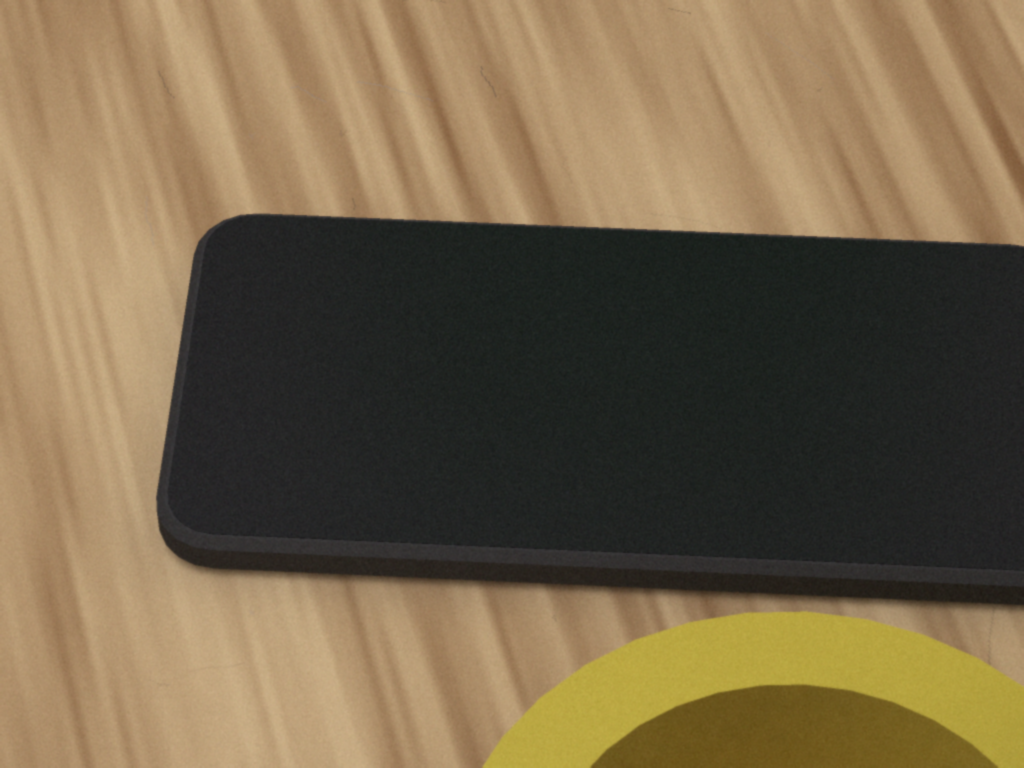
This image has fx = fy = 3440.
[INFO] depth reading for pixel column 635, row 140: 61.6 cm
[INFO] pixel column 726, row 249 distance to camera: 58.9 cm
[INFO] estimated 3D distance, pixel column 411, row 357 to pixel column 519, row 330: 1.9 cm
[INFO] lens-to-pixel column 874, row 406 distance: 56.7 cm
